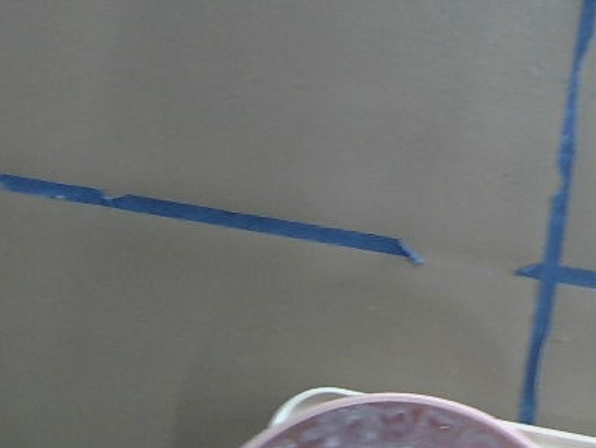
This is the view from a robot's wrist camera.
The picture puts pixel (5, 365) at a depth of 43.5 centimeters.
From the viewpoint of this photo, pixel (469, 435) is 34.9 centimeters away.
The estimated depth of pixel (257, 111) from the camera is 43.0 centimeters.
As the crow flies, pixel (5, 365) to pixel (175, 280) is 11.4 centimeters.
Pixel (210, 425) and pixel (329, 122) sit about 19.4 centimeters from each other.
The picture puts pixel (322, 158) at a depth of 42.5 centimeters.
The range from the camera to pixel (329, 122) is 42.6 centimeters.
